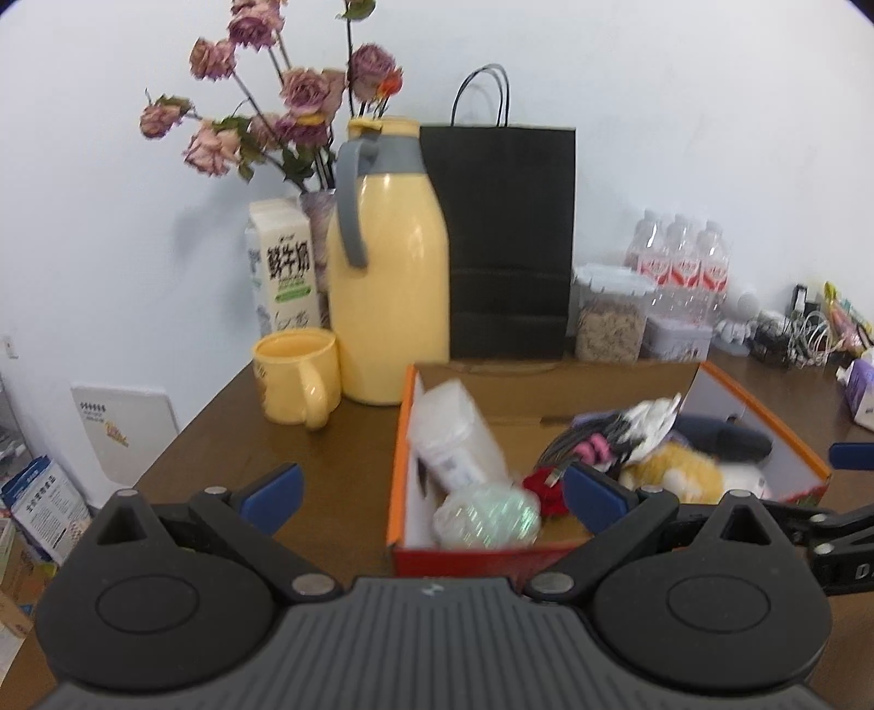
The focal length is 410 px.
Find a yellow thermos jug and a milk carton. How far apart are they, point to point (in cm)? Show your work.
Yellow thermos jug: pixel (387, 232), depth ≈ 39.1 cm
Milk carton: pixel (289, 299), depth ≈ 51.1 cm
Offset across the image ≈ 15.0 cm
Depth offset = 51.1 − 39.1 = 12.0 cm
Distance = √(offset across the image² + depth offset²) = √(15.0² + 12.0²) = 19.2 cm
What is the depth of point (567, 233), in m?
0.504
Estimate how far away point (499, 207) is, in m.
0.510
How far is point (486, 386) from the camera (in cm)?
40.3
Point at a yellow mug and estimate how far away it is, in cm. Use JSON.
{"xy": [295, 363], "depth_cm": 39.1}
